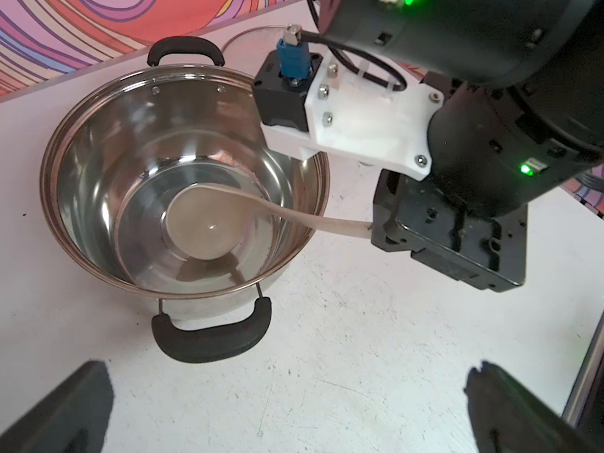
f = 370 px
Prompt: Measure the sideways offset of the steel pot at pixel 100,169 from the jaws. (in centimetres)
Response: 19.3cm left

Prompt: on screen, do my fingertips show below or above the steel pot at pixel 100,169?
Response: Below

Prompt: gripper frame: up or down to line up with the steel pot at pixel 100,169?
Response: Down

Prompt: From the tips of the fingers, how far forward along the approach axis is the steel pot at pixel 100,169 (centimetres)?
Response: Approx. 27.7cm

